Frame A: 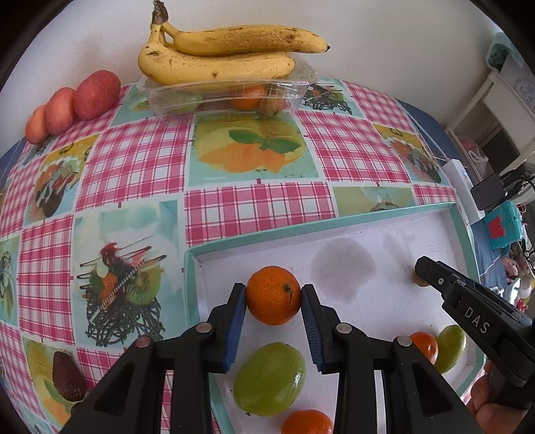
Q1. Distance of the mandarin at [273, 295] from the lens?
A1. about 107 millimeters

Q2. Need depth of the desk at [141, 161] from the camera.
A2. about 158 millimeters

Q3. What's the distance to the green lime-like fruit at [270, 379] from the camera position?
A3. about 91 millimeters

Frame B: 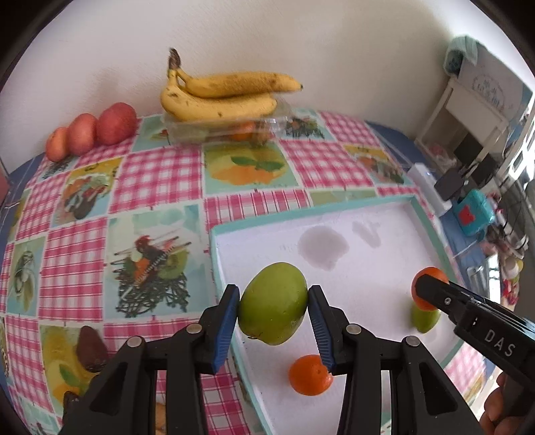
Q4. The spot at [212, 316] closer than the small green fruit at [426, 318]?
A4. yes

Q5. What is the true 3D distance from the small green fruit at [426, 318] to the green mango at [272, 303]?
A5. about 193 millimeters

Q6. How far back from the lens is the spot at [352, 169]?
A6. about 294 millimeters

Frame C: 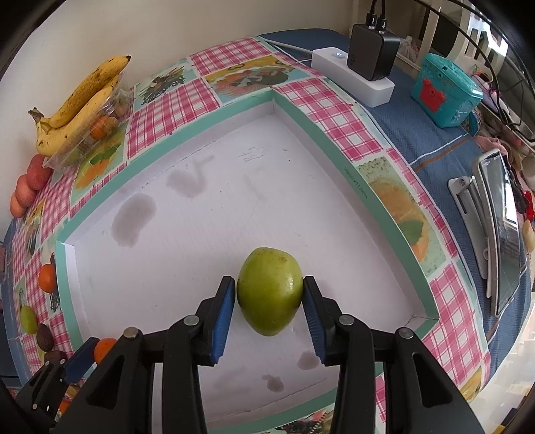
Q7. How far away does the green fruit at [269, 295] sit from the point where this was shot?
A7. about 100 millimeters

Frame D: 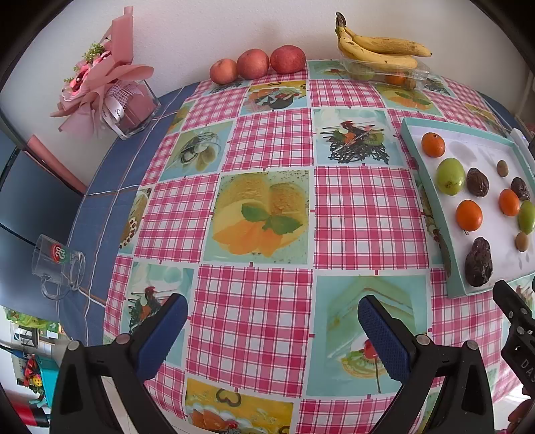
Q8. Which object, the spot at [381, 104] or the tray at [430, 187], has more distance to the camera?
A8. the spot at [381, 104]

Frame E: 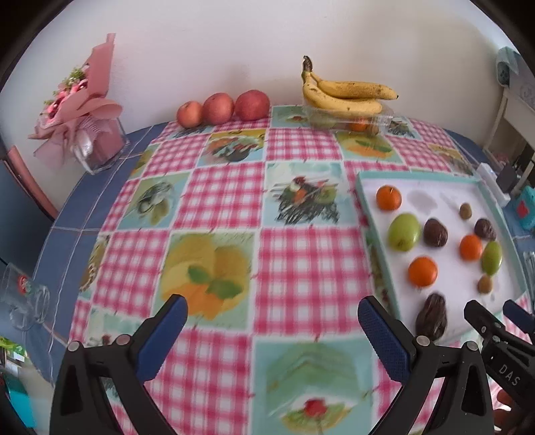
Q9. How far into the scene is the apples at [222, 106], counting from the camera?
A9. about 381 millimeters

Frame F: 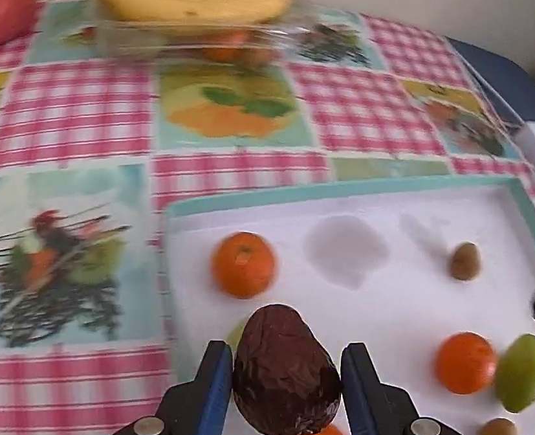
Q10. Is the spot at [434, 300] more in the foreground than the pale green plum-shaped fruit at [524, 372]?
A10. no

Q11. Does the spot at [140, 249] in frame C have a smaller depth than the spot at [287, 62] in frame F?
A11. yes

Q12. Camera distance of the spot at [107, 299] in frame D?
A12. about 233 millimeters

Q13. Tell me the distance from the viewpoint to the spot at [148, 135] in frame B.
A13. about 279 millimeters

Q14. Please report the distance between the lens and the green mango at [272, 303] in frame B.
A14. about 99 millimeters

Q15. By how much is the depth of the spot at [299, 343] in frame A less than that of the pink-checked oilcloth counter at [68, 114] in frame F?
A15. 132 millimeters

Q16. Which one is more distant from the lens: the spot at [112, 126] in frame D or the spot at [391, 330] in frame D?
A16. the spot at [112, 126] in frame D

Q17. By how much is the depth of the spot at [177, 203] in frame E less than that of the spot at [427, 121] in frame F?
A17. 64 millimeters

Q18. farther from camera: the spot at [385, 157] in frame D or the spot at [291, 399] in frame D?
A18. the spot at [385, 157] in frame D

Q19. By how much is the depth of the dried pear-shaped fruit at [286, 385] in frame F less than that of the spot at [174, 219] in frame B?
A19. 96 millimeters

